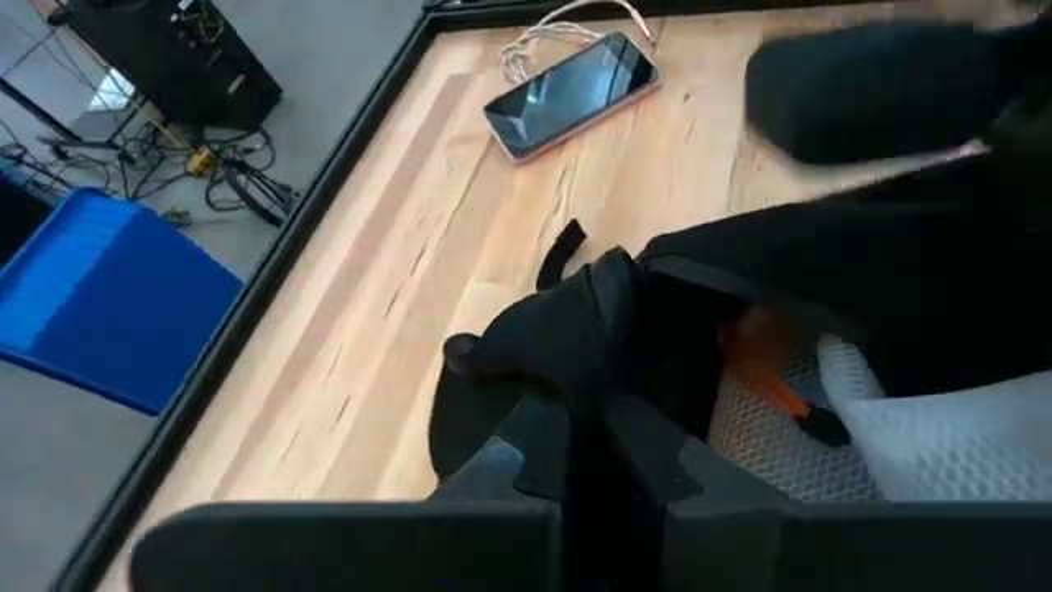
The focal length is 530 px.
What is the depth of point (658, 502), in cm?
6.0
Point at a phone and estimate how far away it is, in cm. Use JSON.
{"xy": [604, 76], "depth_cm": 47.4}
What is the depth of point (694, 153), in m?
0.42
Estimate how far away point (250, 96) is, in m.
2.26
